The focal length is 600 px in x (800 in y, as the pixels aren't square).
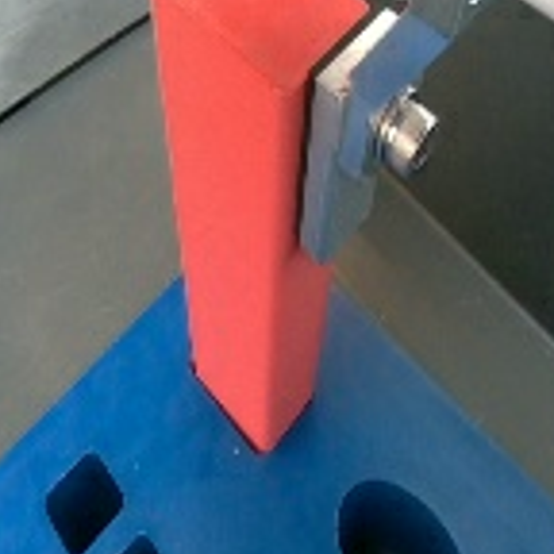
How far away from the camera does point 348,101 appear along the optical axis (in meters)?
0.10

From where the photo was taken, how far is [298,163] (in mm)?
120

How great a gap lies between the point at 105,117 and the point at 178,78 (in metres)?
0.26

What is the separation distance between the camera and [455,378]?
274 mm

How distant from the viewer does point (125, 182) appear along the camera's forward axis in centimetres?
34.6

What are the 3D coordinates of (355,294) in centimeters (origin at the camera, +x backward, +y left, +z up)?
(-29.8, -3.8, -0.6)

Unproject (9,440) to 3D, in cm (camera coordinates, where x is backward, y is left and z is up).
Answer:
(-27.7, 12.7, -5.9)

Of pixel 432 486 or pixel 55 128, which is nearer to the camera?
pixel 432 486

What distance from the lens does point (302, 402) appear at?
0.21 meters

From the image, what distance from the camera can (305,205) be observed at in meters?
0.13

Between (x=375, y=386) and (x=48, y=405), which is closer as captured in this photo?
(x=375, y=386)

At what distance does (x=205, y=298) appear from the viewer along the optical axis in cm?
17.5

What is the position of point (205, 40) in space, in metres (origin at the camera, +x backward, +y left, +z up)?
(-0.114, 0.014, 0.034)

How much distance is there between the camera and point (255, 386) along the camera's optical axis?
0.595 ft

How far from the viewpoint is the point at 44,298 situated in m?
0.31

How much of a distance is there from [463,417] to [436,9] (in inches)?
5.35

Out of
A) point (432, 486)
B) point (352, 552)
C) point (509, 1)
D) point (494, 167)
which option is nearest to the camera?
point (432, 486)

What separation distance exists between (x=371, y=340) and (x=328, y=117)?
0.13 meters

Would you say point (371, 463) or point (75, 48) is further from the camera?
point (75, 48)

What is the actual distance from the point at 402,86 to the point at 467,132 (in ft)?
0.63

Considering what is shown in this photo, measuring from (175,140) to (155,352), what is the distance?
10.6cm

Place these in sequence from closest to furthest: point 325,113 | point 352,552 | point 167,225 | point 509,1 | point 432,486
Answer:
point 325,113 → point 432,486 → point 352,552 → point 509,1 → point 167,225

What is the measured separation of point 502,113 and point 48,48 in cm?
28.4
